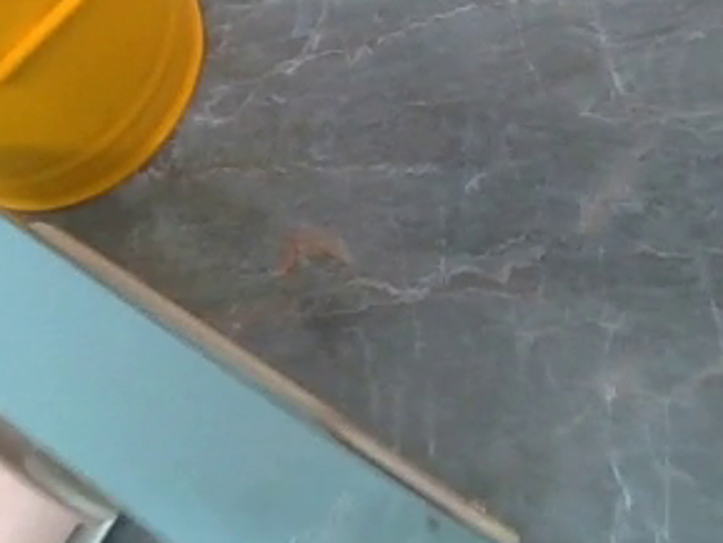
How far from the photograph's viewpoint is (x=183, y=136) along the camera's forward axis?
10.69 inches

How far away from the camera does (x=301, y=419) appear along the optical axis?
188 millimetres

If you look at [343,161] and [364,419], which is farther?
[343,161]

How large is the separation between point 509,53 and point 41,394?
5.59 inches

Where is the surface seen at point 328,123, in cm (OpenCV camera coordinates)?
(-0.9, -4.0, 26.1)

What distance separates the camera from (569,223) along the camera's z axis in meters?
0.24

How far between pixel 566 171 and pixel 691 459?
7.0 cm

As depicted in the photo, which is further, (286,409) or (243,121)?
(243,121)

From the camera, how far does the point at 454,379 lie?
0.23 metres

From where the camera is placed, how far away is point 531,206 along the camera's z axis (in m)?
0.24

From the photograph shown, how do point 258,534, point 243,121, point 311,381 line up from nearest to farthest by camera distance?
1. point 258,534
2. point 311,381
3. point 243,121

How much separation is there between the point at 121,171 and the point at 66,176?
0.02 metres

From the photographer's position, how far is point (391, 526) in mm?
180

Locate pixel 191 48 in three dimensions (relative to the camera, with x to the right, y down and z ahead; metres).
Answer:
(-0.048, -0.063, 0.271)

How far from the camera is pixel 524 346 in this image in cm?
23.1

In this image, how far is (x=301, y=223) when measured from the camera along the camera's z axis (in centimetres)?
25.4

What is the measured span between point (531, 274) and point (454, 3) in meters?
0.08

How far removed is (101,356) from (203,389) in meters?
0.02

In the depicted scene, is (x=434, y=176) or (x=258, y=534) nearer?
(x=258, y=534)

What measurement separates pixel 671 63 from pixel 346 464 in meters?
0.13

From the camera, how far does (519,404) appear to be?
22.8 cm

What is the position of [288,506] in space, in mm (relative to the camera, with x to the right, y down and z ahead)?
(-13, 42, 183)

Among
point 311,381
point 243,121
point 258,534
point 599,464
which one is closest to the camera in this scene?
point 258,534
